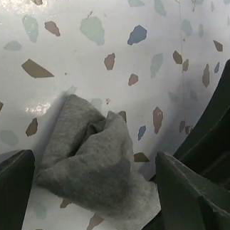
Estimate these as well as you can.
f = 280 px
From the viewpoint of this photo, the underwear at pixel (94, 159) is 14.7 cm away.
